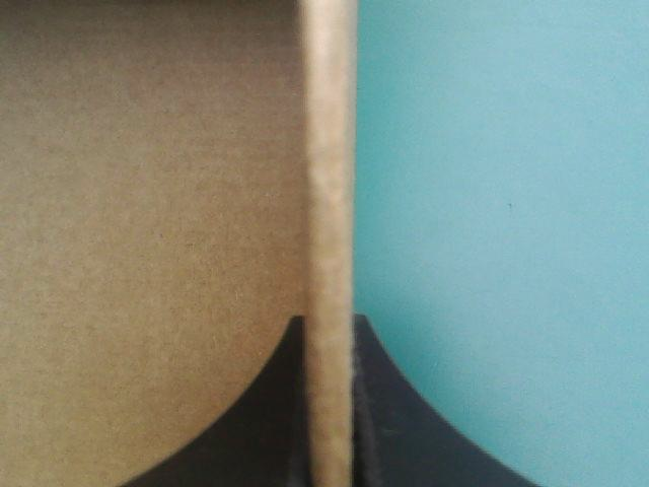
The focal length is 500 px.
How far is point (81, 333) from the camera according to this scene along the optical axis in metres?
0.166

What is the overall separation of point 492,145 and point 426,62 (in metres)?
0.096

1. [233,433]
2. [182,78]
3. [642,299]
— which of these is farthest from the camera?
[642,299]

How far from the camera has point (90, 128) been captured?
0.520ft

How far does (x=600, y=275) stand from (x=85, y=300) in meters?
0.308

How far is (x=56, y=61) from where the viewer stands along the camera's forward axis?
158mm

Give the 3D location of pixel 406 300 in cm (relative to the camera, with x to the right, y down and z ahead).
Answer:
(5.9, 5.7, 35.6)

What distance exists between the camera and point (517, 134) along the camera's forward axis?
381 millimetres

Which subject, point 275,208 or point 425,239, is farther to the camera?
point 425,239

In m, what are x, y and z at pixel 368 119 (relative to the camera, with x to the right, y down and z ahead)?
(0.038, -0.084, 0.419)

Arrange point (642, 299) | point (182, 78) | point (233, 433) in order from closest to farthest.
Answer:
point (233, 433) → point (182, 78) → point (642, 299)

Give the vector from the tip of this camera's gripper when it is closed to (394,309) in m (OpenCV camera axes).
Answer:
(0.049, 0.032, 0.233)

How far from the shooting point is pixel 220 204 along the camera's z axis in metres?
0.159

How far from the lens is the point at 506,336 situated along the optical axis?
0.331 m

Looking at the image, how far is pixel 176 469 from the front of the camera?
0.063 metres

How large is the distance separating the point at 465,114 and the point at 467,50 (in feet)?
0.202

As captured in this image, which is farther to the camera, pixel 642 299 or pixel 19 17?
pixel 642 299

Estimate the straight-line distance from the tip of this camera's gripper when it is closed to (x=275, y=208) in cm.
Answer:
5.3

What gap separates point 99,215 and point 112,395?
60 mm

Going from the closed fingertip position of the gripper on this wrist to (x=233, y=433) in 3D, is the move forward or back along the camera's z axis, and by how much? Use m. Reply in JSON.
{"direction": "back", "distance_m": 0.051}

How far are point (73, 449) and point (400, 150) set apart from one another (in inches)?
11.93

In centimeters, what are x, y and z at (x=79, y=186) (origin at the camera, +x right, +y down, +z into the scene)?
(-7.7, -1.1, 16.0)

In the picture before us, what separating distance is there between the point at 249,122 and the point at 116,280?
0.220ft

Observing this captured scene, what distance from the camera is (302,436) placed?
2.84 inches

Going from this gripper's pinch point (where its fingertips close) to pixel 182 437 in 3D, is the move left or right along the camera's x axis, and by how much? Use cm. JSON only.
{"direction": "left", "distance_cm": 4.8}

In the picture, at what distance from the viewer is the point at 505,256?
350 mm

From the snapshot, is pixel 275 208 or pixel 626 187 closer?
pixel 275 208
